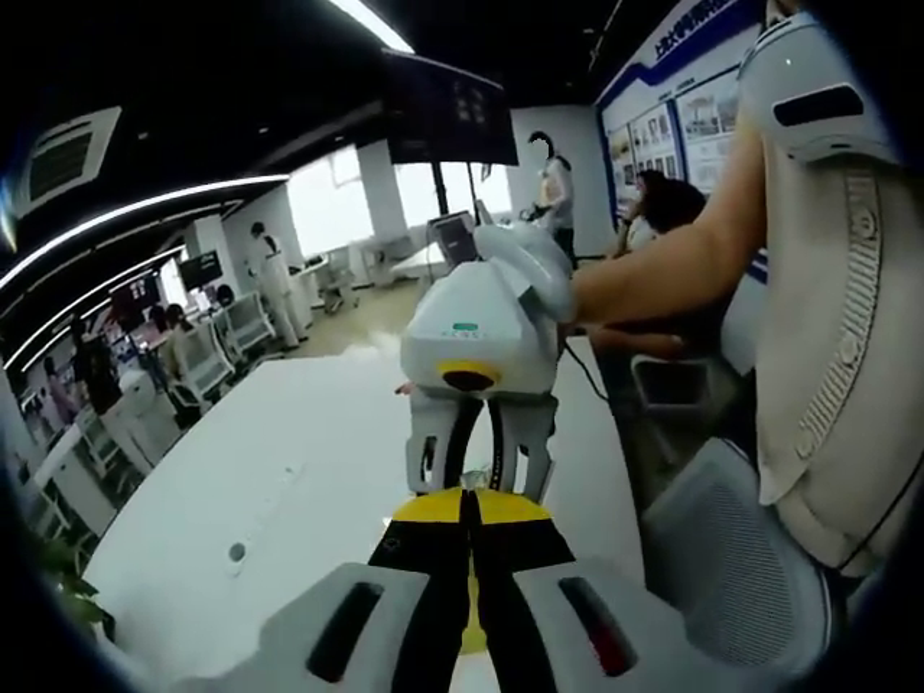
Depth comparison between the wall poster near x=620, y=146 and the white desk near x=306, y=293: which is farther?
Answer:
The white desk.
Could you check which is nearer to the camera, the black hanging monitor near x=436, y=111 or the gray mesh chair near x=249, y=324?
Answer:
The black hanging monitor.
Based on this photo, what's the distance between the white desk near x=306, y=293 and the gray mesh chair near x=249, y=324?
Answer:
169.4 cm.
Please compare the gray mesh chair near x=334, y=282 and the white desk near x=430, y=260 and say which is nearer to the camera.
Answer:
The white desk.
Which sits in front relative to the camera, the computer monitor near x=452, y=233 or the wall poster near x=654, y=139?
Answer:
The computer monitor.
